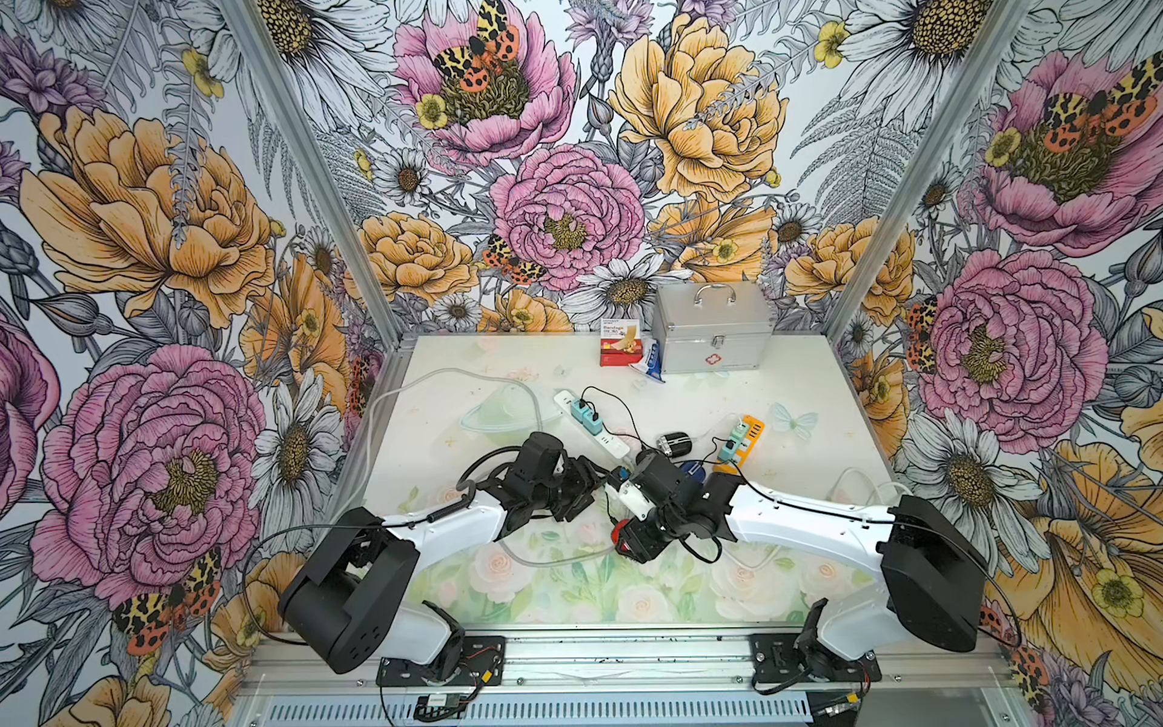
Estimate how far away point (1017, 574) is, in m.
0.741
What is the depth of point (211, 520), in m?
0.681
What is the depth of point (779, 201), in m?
0.987
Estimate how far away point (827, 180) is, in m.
0.953
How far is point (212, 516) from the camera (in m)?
0.682
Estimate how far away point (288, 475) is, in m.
0.848
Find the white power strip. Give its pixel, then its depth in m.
(565, 399), 1.081 m
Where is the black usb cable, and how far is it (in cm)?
(636, 435), 100.9 cm
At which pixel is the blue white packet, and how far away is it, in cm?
(650, 365), 112.6 cm
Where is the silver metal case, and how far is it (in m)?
(698, 328), 1.081 m
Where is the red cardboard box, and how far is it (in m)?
(621, 345), 1.166 m
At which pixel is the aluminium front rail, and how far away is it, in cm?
(553, 660), 77.1 cm
